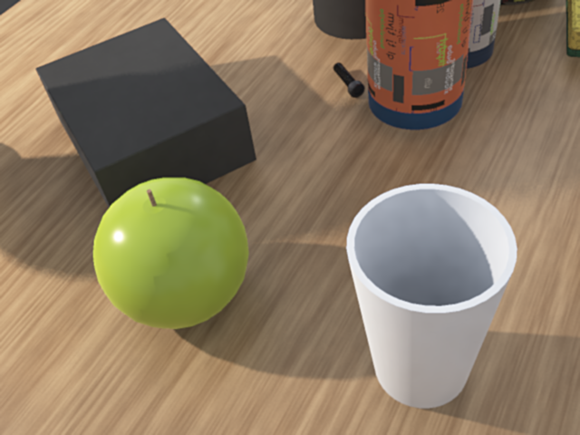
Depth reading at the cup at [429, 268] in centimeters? 32.2 centimetres from the camera.
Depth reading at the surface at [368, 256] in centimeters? 29.8 centimetres from the camera.
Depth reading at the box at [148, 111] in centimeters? 43.0 centimetres from the camera.
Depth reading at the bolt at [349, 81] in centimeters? 49.5 centimetres from the camera.
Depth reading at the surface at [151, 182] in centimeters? 35.2 centimetres from the camera.
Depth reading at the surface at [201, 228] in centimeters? 32.9 centimetres from the camera.
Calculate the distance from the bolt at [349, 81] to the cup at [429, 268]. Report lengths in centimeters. That's roughly 21.5 centimetres.
